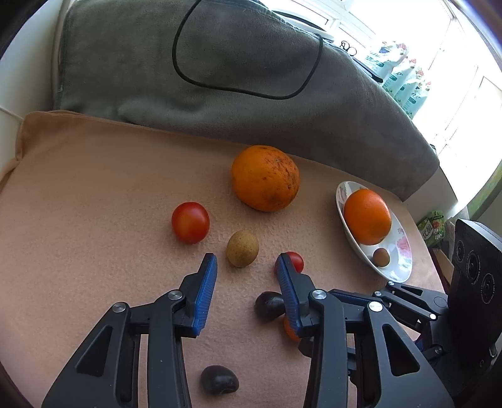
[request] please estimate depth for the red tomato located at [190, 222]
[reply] Looks like 14.1 centimetres.
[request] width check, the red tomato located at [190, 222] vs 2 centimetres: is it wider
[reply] yes
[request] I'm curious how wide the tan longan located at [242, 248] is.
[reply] Roughly 2.6 centimetres.
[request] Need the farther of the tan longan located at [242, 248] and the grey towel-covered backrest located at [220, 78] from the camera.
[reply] The grey towel-covered backrest lies farther out.
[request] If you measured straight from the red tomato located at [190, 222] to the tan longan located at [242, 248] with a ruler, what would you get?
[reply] Estimated: 4.4 centimetres.
